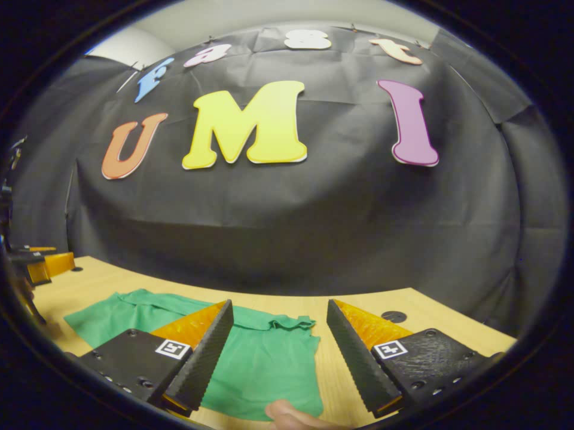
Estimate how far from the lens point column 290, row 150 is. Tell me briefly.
The depth of point column 290, row 150 is 43.1 cm.

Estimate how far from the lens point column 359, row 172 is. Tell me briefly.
The depth of point column 359, row 172 is 40.9 cm.

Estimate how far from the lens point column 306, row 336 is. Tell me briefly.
The depth of point column 306, row 336 is 24.9 cm.

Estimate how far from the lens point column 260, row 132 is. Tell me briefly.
The depth of point column 260, row 132 is 44.1 cm.

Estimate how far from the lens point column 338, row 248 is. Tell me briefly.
The depth of point column 338, row 248 is 43.1 cm.

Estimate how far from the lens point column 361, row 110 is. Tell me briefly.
The depth of point column 361, row 110 is 41.2 cm.

